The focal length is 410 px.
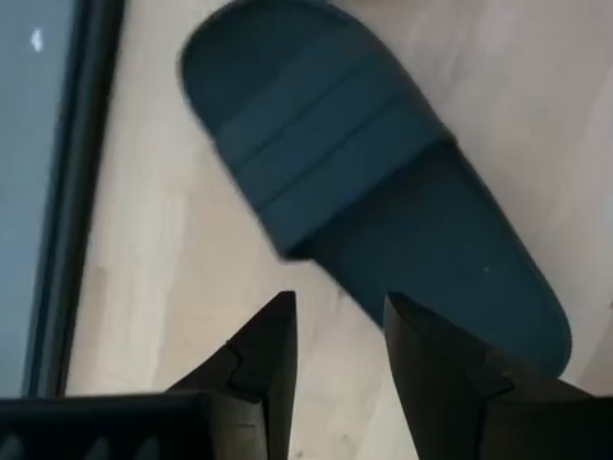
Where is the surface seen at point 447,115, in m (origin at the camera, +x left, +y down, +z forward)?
(-0.071, -0.057, 0.208)

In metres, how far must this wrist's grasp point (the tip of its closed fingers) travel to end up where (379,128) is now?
0.081

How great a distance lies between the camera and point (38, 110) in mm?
262

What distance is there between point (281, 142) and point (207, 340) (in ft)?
0.483

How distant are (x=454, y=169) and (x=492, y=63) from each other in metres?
0.058

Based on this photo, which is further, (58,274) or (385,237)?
(58,274)

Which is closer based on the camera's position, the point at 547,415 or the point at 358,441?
the point at 547,415

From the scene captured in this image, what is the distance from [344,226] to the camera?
7.90 inches

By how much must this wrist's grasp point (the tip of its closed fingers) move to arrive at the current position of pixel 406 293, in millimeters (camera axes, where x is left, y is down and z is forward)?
(-39, 11, 91)

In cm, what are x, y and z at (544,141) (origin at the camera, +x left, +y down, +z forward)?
(-11.5, -4.3, 20.0)

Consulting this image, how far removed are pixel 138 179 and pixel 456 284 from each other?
0.628 feet

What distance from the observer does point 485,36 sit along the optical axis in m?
0.198

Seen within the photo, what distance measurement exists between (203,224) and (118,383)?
0.134 m

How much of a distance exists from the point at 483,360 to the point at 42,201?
294 mm

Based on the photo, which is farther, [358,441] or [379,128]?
[358,441]

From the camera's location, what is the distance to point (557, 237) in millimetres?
206

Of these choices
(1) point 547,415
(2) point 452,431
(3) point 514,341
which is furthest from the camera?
(3) point 514,341

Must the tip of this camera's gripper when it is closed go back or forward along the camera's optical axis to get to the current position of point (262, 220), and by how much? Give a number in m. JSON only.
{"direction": "forward", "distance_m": 0.070}

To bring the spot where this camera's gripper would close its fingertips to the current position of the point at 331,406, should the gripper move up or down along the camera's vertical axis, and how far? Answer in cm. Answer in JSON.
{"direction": "down", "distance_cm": 8.7}

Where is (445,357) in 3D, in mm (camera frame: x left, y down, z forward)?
(-24, 22, 70)

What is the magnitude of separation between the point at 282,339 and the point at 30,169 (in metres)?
0.272

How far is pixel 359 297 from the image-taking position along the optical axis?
20.6cm

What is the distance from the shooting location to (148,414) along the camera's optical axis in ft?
0.113

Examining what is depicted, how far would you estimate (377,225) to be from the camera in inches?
7.81

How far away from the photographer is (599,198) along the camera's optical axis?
199 mm

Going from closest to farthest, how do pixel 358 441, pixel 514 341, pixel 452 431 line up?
pixel 452 431, pixel 514 341, pixel 358 441

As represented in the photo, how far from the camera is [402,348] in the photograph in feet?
0.295
